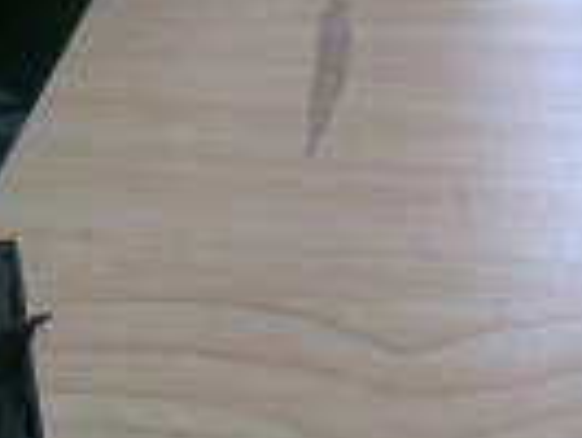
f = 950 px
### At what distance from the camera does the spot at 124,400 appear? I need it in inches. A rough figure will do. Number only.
7

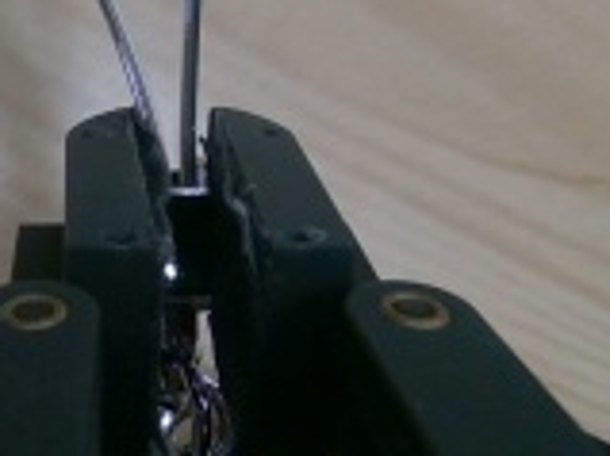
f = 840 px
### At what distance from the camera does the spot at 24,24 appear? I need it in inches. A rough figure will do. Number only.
5

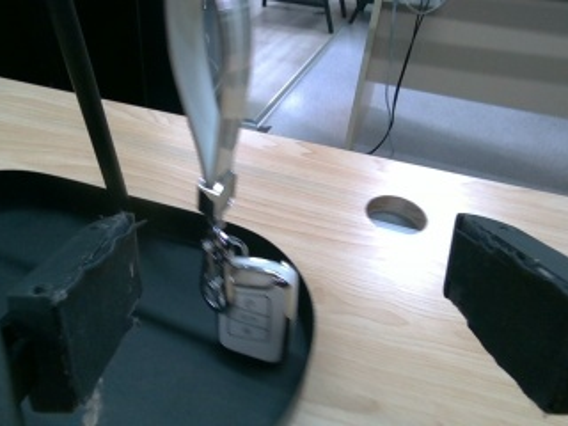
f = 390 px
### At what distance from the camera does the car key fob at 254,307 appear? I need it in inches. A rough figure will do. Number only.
7

